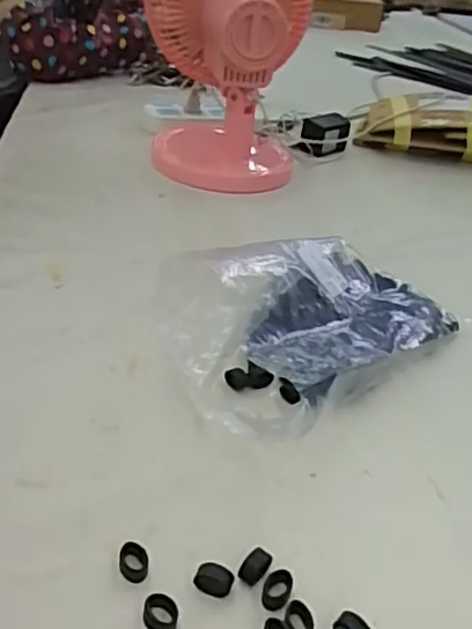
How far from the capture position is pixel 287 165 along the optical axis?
2.909 ft

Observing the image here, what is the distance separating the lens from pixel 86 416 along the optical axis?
0.467 meters

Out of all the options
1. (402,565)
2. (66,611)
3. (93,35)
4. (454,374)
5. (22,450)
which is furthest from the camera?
(93,35)

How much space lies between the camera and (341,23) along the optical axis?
200.0 cm

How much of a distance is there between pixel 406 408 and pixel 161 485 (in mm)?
209

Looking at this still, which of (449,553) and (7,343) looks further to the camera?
(7,343)

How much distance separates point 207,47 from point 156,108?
7.40 inches

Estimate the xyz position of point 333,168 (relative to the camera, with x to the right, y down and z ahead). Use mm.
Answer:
(147, -220, 977)

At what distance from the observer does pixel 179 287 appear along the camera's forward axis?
0.523 m

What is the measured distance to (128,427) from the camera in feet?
1.506

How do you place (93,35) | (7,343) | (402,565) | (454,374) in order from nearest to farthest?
(402,565)
(7,343)
(454,374)
(93,35)

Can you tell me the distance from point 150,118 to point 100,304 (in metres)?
0.486

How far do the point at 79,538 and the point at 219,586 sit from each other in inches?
3.34

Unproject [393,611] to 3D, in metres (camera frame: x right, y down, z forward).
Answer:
(0.087, 0.164, 0.369)

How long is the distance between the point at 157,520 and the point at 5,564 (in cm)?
8.6

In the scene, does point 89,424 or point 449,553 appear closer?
point 449,553

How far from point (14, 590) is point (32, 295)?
28.8 cm

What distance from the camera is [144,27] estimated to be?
3.910 feet

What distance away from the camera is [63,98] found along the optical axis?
1.047 m

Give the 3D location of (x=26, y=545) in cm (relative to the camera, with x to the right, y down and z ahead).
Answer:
(-11.6, 12.7, 37.5)

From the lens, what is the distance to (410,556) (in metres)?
0.405

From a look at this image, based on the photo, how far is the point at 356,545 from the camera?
1.320ft

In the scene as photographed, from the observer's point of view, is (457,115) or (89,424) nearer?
(89,424)
